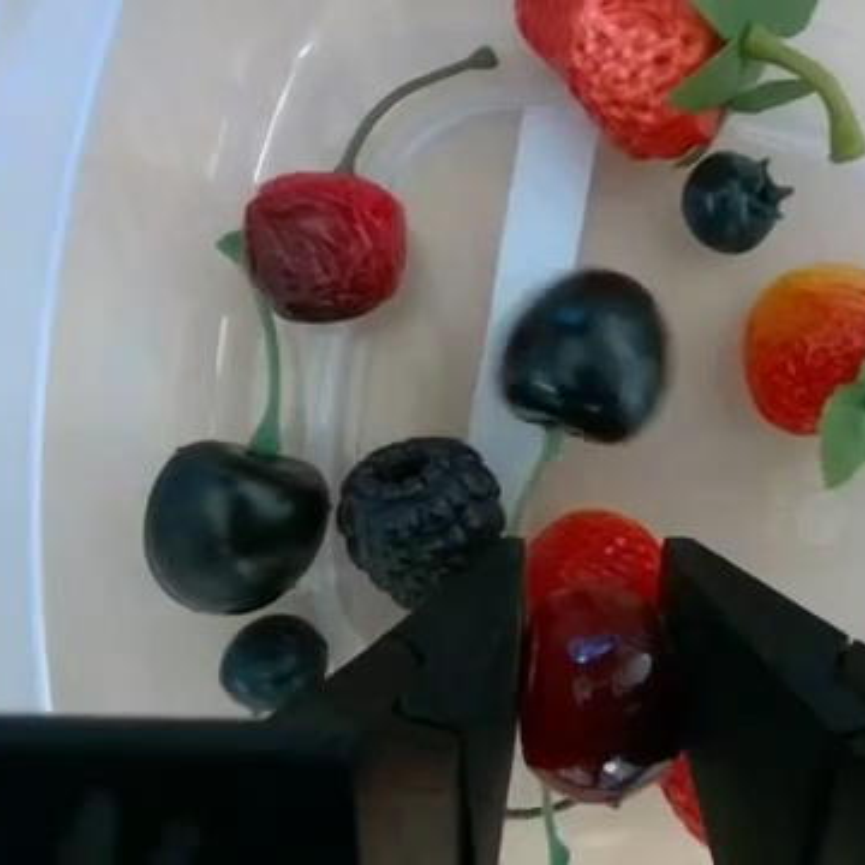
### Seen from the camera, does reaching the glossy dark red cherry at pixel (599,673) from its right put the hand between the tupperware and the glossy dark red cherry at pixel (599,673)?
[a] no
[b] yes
[a] no

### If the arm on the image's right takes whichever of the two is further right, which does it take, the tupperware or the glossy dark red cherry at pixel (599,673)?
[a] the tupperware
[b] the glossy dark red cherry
[b] the glossy dark red cherry

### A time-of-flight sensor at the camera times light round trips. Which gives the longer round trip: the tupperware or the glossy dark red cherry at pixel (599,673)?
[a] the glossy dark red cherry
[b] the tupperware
[b] the tupperware

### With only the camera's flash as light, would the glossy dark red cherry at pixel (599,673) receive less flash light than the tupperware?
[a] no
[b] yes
[a] no

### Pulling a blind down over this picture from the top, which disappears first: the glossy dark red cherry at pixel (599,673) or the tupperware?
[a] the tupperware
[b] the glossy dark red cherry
[a] the tupperware

